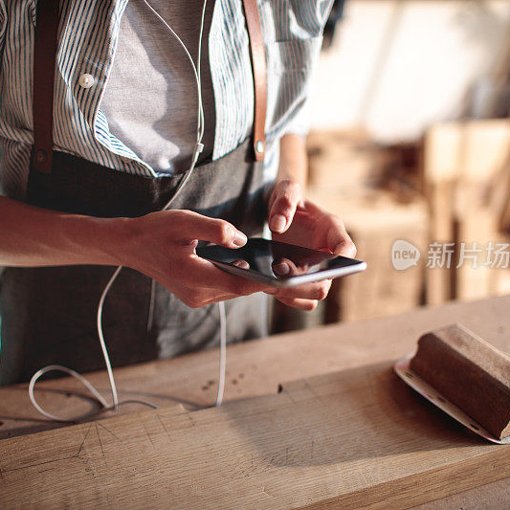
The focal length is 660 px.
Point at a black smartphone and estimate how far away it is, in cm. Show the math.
Pixel: (280, 262)
Endpoints: (198, 255), (365, 268)
Size in the image = sqrt((365 - 198)^2 + (268 - 255)^2) = 168 px
Real size ≈ 13.0 cm
Distance = focal length * real size / size in the image = 660 * 13.0 / 168 = 51.1 cm
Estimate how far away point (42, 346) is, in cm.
70.5
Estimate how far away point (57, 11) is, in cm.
54.3
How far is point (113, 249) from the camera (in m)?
0.56
